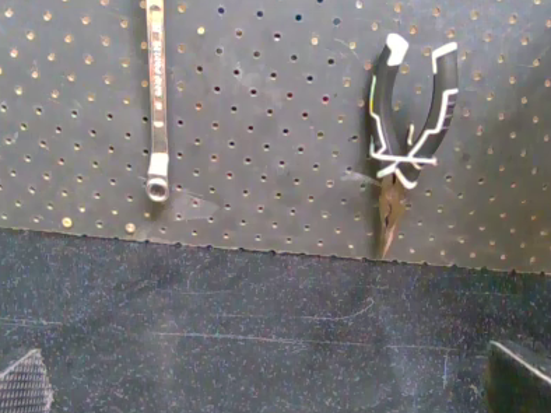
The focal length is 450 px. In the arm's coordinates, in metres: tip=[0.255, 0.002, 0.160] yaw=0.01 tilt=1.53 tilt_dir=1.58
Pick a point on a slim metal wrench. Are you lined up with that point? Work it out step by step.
Slim metal wrench: at (153, 79)
Going straight down, the gripper lands: below the image
Offset right in the image ~ -0.085 m
Offset up in the image ~ 0.242 m
Image right, in the arm's axes = (cos(yaw), sin(yaw)) = (cos(0.01), sin(0.01)) = (1.000, 0.010)
Image up, in the arm's axes = (-sin(yaw), cos(yaw)) = (-0.010, 1.000)
Move = offset right * image right + offset up * image up = -0.085 * (1.000, 0.010) + 0.242 * (-0.010, 1.000) = (-0.087, 0.241) m
Goal = tip + move = (0.255, 0.002) + (-0.087, 0.241) = (0.168, 0.243) m
Distance to move = sqrt((-0.087)**2 + 0.241**2) = 0.256 m
Lined up (within 0.02 m)? 0.256 >= 0.02, so no
